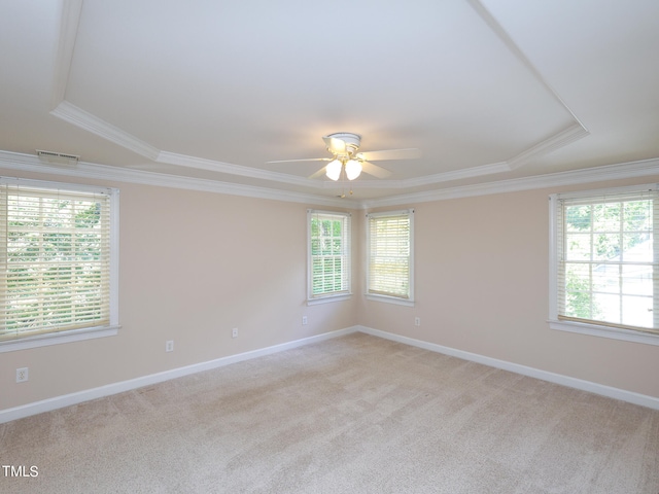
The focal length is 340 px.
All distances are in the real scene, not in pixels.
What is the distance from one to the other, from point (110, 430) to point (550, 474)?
3.41 metres

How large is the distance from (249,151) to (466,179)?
259 cm

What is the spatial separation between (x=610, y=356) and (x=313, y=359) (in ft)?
11.0

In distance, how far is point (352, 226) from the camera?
5988mm

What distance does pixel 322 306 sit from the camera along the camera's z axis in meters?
5.56

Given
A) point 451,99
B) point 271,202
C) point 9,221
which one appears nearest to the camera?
point 451,99

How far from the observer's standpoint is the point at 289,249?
509 cm

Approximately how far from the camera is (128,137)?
9.09 ft

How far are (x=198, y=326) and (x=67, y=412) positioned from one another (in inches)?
56.2

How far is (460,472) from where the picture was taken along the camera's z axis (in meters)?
2.33

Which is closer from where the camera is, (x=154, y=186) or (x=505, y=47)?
(x=505, y=47)

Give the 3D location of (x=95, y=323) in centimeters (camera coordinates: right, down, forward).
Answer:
(-241, 79, 345)

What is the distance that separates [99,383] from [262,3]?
3.83 m

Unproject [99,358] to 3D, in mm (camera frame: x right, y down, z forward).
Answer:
(-2380, 1156, 3465)

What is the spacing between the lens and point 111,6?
4.34 feet

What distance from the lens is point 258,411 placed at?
318 centimetres

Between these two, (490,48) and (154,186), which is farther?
(154,186)

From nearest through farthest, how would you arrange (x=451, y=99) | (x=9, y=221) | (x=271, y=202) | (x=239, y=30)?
1. (x=239, y=30)
2. (x=451, y=99)
3. (x=9, y=221)
4. (x=271, y=202)

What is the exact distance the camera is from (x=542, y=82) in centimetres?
181

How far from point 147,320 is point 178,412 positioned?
115cm

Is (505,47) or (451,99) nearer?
(505,47)

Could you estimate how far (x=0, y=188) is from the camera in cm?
298

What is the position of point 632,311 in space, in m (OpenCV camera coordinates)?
(3.06, 0.65, 3.38)
